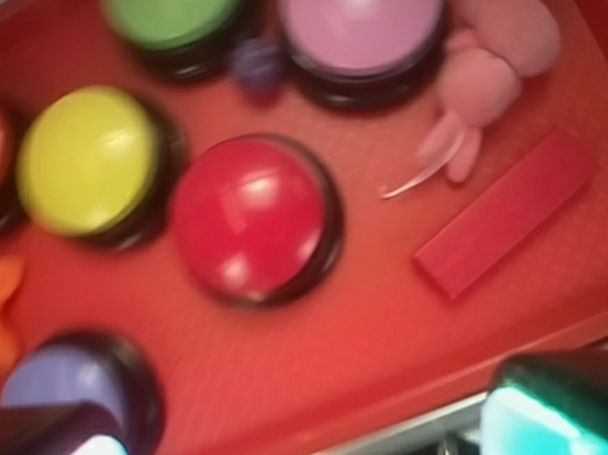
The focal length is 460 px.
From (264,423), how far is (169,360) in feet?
0.203

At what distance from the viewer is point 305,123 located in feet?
0.814

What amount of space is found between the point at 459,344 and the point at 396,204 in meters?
0.077

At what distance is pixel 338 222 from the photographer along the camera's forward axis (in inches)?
8.89

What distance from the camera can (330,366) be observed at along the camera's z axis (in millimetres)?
232

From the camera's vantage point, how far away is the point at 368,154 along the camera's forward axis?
241 mm

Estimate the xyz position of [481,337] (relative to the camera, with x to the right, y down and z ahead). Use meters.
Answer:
(0.088, 0.054, 0.222)

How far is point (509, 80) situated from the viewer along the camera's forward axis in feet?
0.676

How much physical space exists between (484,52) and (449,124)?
35mm

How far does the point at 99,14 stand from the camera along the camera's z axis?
278 mm

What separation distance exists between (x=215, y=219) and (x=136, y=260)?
7.3 cm

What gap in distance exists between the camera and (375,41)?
213 mm

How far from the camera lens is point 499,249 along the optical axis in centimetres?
21.5

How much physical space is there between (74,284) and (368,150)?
0.181 meters

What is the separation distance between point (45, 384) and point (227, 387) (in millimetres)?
91

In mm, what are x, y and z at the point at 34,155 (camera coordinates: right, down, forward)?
(-140, -38, 238)

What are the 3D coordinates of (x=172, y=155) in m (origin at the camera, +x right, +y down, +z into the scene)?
(-0.069, -0.038, 0.244)

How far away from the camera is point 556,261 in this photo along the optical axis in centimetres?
22.0
